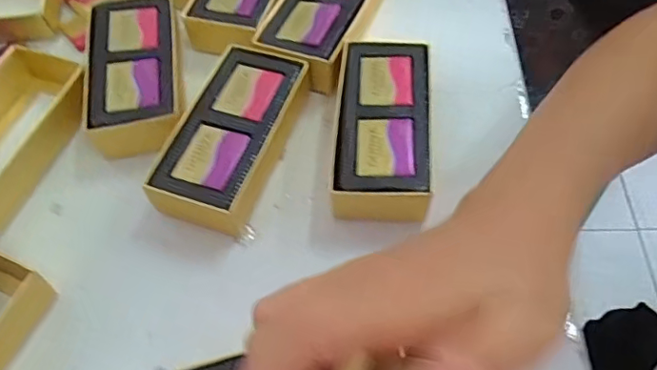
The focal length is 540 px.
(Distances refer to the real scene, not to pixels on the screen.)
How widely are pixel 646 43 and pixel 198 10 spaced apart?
0.28 meters

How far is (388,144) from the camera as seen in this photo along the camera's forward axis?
0.30 metres

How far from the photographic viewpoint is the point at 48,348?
281 mm

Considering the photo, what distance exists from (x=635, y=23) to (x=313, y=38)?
0.19 meters

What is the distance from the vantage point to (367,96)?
0.33 metres

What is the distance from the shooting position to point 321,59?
0.34 m

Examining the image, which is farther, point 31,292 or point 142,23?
point 142,23

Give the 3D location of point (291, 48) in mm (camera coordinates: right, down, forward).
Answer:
(-24, -88, 347)

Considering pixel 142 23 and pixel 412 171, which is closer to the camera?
pixel 412 171

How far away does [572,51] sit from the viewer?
635 mm

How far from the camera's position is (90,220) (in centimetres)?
31.7

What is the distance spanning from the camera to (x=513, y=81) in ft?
1.19

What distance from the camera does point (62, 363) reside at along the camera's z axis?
27.7cm

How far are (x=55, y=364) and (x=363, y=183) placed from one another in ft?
0.61

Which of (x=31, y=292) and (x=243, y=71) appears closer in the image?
(x=31, y=292)

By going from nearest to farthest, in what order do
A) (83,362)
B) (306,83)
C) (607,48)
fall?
(83,362) < (607,48) < (306,83)

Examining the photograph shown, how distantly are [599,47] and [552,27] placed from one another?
1.152 feet

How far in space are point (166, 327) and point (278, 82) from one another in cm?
15.7

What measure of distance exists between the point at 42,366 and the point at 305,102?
21.6 cm

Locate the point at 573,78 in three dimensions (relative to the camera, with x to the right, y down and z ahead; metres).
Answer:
(0.135, -0.058, 0.296)

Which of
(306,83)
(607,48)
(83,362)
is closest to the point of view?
(83,362)

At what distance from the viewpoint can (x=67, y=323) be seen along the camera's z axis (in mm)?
288

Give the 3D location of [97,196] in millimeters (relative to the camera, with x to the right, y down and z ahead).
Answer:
(-140, 7, 326)
